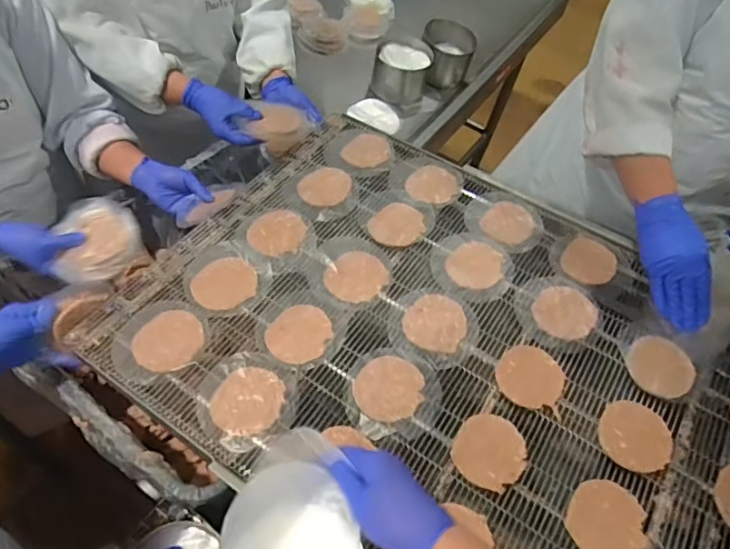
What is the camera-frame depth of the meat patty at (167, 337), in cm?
68.0
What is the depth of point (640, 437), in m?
0.63
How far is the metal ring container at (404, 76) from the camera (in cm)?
135.5
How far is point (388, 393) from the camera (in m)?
0.66
